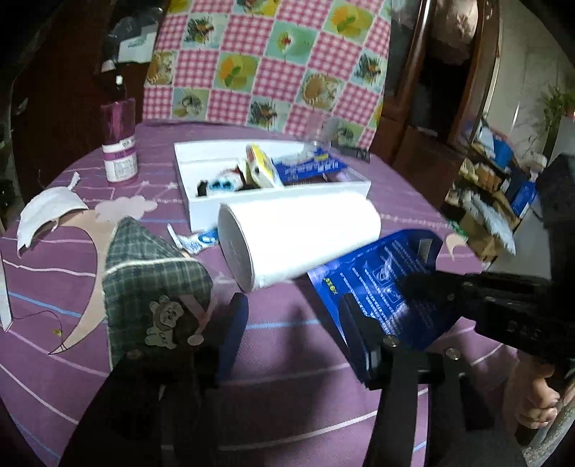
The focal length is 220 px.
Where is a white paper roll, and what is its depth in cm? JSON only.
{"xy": [270, 240], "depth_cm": 15.2}
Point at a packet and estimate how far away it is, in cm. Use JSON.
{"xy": [206, 239], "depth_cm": 21.0}
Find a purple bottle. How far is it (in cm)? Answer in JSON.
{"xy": [124, 114], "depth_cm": 20.4}
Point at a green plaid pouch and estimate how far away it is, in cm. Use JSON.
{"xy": [146, 276], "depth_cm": 10.8}
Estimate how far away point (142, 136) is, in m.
0.46
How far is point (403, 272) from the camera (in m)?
0.15
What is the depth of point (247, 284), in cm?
16.1
